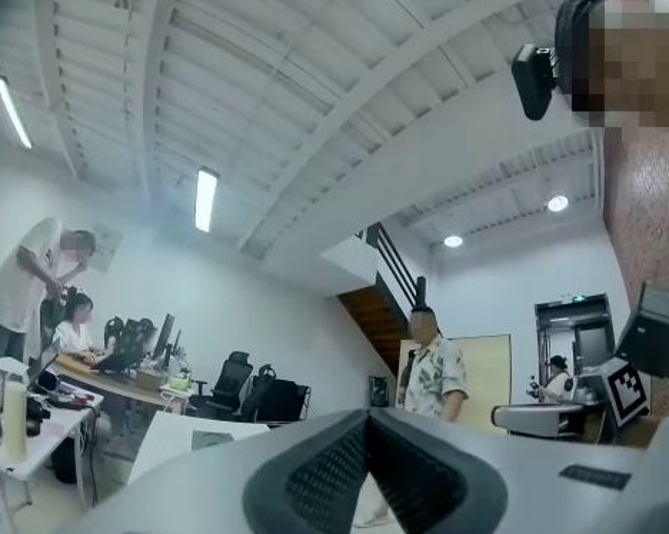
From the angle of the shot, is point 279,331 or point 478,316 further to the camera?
point 478,316

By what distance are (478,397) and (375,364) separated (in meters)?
3.62

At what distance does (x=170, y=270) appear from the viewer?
143.28 inches

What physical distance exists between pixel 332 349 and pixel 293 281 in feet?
6.42

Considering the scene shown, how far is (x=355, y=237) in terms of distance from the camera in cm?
415.6

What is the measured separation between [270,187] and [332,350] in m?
4.04

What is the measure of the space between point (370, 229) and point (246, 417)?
13.487 ft

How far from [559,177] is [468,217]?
3570 millimetres

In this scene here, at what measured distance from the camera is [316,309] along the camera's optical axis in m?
5.37

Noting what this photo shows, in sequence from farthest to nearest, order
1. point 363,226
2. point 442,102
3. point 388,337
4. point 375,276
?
point 388,337, point 375,276, point 363,226, point 442,102

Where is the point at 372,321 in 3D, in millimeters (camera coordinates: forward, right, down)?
(5558, 989, 1458)

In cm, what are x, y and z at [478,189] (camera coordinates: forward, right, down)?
(628.0, 470.4, -280.5)

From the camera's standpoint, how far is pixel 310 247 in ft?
11.16

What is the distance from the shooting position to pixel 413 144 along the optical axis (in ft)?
6.00

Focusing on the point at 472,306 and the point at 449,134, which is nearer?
the point at 449,134

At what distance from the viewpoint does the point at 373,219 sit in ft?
7.91

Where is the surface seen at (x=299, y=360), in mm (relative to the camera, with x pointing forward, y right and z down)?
(4677, -844, 2103)

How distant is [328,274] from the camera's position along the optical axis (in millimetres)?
4193

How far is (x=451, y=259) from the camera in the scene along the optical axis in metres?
8.38

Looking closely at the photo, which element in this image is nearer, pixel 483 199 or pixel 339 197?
pixel 339 197

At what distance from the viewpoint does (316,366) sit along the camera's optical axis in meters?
4.87

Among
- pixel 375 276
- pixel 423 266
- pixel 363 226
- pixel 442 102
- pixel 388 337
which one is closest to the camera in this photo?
pixel 442 102

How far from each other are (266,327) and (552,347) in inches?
330.05
